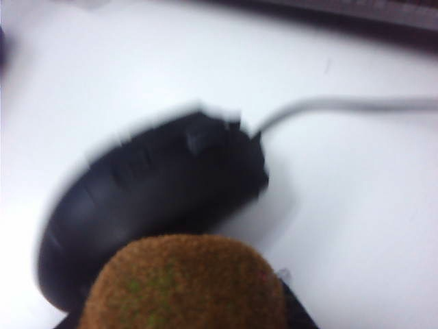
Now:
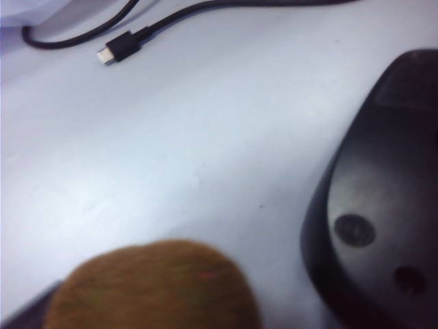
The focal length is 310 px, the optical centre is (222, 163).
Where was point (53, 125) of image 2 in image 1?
out of view
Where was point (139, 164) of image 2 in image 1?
out of view
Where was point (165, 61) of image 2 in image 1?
out of view
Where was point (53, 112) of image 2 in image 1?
out of view
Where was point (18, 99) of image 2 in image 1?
out of view
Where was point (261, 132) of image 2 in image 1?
out of view
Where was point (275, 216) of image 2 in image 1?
out of view
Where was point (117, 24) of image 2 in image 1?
out of view
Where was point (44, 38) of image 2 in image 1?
out of view
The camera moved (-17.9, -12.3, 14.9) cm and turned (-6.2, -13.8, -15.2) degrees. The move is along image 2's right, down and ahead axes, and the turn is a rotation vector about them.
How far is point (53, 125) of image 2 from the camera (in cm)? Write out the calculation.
Same point in image 1: out of view, so can't triangulate
Depth: about 16.6 cm
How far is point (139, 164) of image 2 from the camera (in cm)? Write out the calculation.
Same point in image 1: out of view, so can't triangulate
Depth: about 14.2 cm
